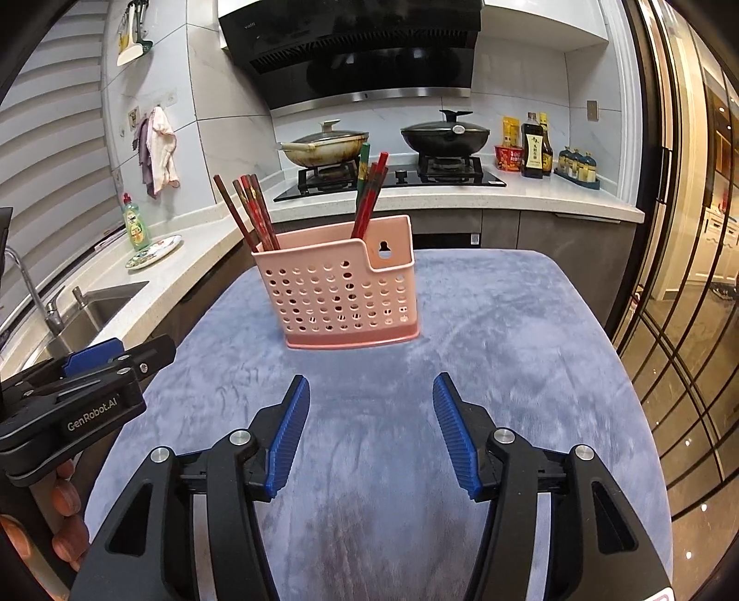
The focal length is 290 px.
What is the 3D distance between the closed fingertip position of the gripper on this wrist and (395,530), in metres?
0.157

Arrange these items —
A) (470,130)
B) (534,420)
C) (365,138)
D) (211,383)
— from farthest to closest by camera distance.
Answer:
(365,138)
(470,130)
(211,383)
(534,420)

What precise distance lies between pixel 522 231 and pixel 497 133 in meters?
0.660

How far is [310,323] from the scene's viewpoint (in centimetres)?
36.2

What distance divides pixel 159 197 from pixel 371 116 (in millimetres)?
952

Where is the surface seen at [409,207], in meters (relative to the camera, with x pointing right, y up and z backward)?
(0.105, 0.285, -0.753)

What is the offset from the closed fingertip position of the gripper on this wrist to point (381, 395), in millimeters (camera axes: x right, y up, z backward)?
(10, -57, -177)

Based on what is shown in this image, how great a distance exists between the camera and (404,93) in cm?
95.4

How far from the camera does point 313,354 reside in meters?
0.375

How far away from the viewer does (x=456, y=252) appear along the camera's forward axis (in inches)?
21.89

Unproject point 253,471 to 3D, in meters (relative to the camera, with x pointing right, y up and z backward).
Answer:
(-0.033, -0.045, -0.066)

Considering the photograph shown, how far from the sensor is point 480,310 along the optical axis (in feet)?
1.300

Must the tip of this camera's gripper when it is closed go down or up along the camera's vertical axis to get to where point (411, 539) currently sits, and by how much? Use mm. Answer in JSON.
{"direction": "down", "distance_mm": 150}

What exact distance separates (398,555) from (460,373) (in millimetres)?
208

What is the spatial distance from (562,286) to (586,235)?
52.3 cm

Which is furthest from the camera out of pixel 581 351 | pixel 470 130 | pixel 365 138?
pixel 365 138

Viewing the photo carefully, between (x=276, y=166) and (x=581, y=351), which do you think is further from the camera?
(x=276, y=166)

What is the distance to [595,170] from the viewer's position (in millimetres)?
781

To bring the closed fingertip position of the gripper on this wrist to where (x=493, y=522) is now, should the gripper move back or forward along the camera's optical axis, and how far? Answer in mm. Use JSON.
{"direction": "back", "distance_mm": 81}

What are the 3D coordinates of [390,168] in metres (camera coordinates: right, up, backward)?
(0.079, 0.589, -1.084)

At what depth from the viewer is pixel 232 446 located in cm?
7.1

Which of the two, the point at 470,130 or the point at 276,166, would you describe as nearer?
the point at 470,130

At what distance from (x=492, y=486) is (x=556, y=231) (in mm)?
915

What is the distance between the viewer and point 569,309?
14.53 inches

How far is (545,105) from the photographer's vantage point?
35.55 inches

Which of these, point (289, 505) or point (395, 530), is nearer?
point (395, 530)

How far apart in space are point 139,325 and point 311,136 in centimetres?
83.3
